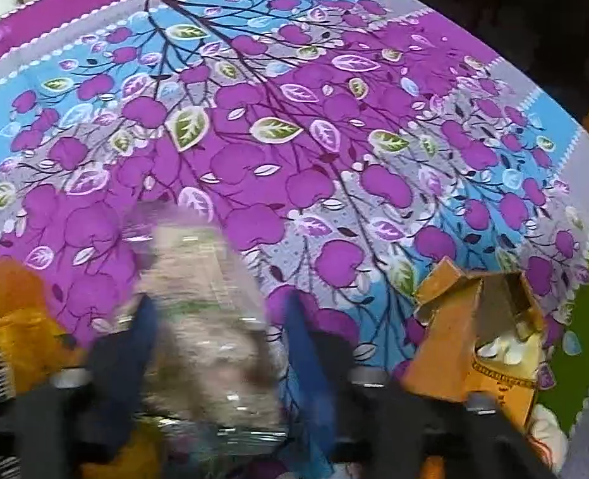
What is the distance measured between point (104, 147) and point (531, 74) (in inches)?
51.33

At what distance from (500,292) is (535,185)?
0.113m

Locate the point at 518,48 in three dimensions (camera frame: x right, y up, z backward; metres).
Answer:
(0.917, 0.700, -1.197)

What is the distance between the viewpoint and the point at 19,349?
85mm

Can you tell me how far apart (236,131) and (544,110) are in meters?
0.246

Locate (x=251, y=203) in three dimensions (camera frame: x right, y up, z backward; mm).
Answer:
(-19, 16, -171)

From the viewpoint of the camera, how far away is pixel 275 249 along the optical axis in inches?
6.39

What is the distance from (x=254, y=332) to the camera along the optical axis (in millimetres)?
110

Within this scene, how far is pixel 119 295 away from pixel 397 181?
140 mm

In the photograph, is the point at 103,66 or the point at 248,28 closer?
the point at 103,66

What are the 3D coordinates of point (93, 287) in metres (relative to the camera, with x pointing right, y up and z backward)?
(-0.080, -0.021, -0.141)

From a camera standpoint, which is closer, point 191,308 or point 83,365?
point 83,365

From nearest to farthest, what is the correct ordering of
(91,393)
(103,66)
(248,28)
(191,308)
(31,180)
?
(91,393) < (191,308) < (31,180) < (103,66) < (248,28)

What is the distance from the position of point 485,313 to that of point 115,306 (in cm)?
14.3

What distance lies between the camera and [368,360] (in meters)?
0.146

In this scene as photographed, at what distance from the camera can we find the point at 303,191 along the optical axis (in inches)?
7.00

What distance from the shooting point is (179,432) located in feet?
0.325

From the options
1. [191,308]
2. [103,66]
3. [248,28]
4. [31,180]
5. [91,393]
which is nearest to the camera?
[91,393]

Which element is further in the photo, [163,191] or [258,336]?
[163,191]

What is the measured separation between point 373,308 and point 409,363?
0.092 feet

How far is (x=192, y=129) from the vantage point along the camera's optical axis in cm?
18.6

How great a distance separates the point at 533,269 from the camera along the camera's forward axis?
0.588 ft

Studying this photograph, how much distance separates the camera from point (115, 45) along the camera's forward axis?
212 millimetres
